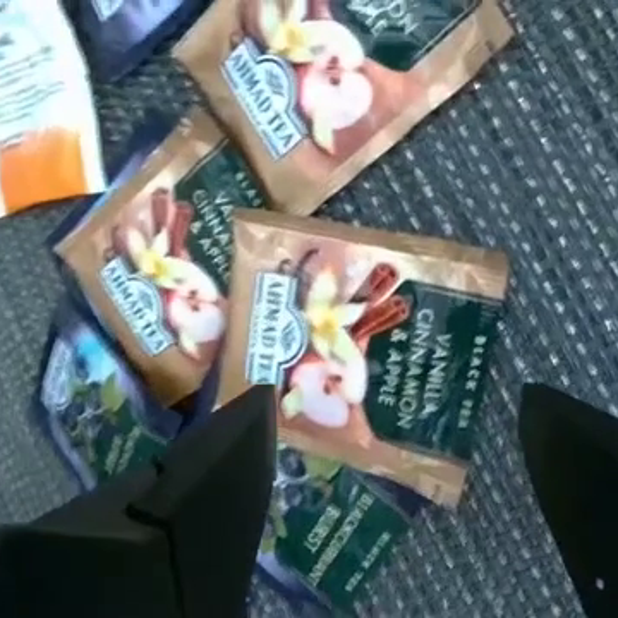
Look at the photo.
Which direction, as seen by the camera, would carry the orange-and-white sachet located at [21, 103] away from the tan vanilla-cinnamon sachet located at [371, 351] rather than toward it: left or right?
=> left
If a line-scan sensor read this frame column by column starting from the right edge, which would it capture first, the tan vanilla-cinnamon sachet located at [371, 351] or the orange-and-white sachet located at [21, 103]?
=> the tan vanilla-cinnamon sachet
